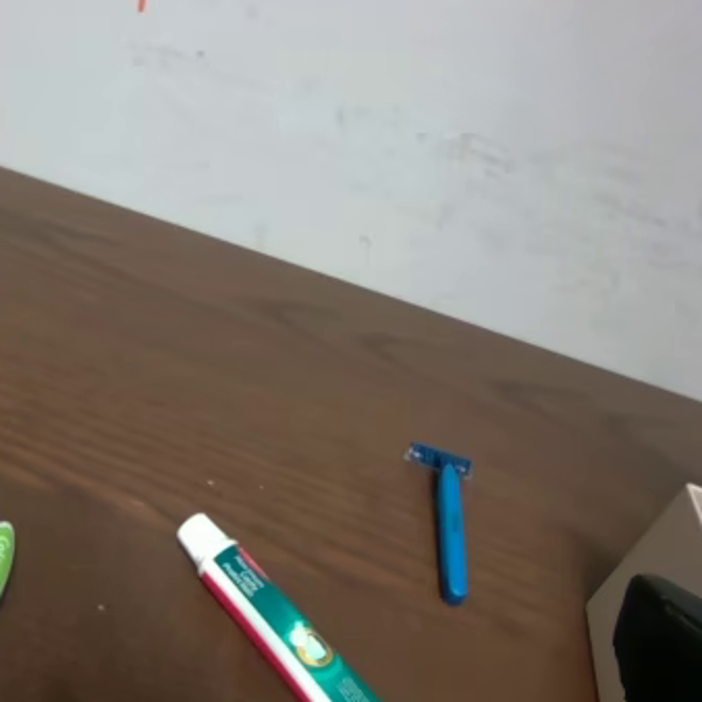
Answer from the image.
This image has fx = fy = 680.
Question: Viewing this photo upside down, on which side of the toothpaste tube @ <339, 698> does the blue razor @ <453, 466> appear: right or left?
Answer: Left.

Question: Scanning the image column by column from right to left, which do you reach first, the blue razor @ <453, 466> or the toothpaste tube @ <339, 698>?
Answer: The blue razor.

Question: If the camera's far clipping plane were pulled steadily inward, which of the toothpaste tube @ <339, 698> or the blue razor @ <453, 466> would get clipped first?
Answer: The blue razor.

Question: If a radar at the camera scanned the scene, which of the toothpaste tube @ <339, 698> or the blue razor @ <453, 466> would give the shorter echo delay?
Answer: The toothpaste tube.

